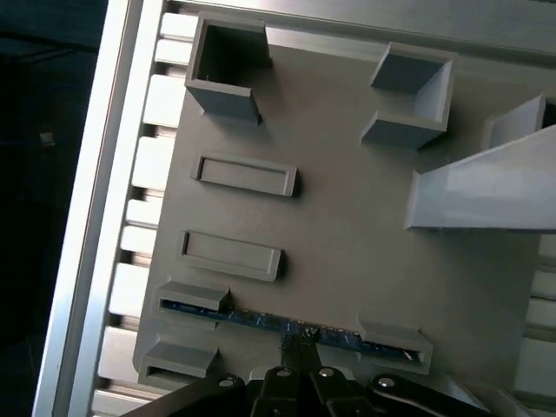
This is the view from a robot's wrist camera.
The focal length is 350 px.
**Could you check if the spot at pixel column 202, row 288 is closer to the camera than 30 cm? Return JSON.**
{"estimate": true}

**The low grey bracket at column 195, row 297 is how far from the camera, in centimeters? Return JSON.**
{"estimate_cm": 17.7}

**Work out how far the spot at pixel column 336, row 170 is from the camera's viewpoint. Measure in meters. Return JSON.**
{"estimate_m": 0.198}

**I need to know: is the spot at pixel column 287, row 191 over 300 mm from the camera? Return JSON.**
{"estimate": false}

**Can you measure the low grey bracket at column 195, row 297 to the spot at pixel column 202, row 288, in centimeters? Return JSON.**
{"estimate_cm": 1.6}

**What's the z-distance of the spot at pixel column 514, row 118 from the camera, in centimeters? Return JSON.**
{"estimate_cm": 17.3}

